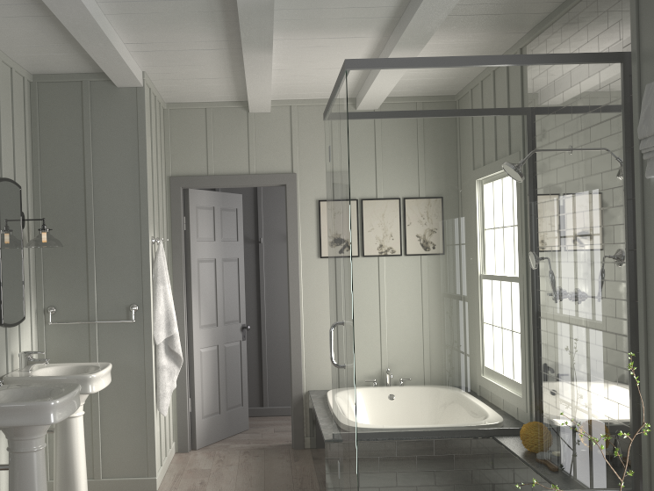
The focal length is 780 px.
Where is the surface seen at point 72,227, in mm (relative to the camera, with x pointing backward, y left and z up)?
(-5044, 1687, 117)

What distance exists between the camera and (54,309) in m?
5.02

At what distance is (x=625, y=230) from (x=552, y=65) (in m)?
0.77

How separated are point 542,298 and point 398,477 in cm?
98

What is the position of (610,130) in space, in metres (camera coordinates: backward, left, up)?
(-3.42, -1.21, 0.49)

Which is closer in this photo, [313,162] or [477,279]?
[477,279]

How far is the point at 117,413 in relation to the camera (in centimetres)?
505

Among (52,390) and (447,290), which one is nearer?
(447,290)

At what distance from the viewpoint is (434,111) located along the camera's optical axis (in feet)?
11.0

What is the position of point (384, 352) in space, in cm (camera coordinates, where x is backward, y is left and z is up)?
(-333, -24, -46)

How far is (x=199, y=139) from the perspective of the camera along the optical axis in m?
6.14

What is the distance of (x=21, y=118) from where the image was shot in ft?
15.8

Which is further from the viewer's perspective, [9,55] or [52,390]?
[9,55]

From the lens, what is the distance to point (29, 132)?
4979 millimetres

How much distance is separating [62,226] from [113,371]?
102 centimetres

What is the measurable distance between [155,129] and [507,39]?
2516mm

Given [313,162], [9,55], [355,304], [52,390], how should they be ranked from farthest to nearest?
[313,162] > [9,55] > [52,390] > [355,304]

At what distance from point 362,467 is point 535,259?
3.78ft

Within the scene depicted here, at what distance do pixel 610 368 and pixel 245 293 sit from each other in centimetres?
451

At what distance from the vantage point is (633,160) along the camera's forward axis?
3.39 m

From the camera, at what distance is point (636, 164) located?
334cm

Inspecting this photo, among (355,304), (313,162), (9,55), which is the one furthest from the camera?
(313,162)

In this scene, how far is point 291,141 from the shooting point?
20.3 feet
